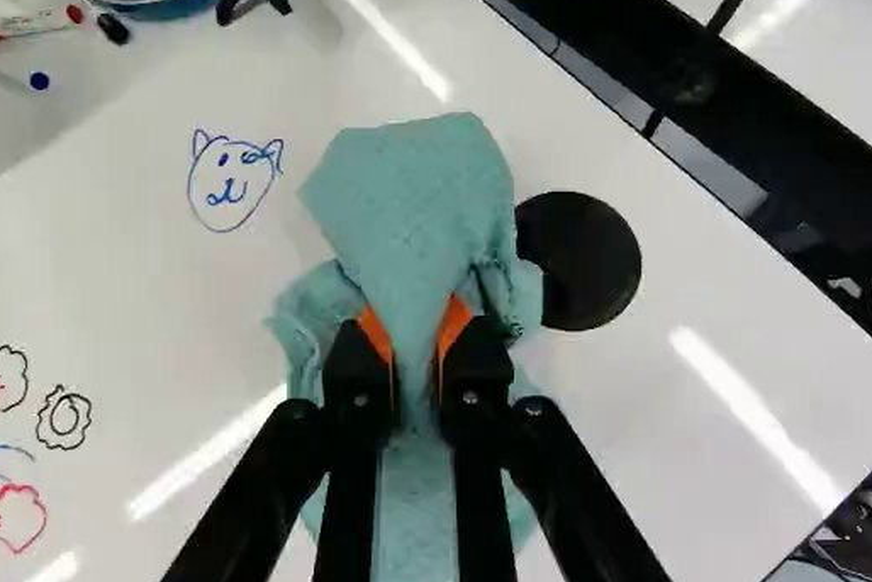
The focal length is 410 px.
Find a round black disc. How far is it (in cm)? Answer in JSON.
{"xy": [587, 260], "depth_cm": 25.6}
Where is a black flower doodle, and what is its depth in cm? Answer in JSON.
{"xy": [63, 419], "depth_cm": 28.0}
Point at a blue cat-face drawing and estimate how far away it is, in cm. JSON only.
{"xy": [229, 180], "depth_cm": 31.3}
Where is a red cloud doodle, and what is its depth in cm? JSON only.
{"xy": [16, 516], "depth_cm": 26.7}
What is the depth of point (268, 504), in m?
0.101
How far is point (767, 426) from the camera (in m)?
0.220
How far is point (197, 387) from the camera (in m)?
0.273
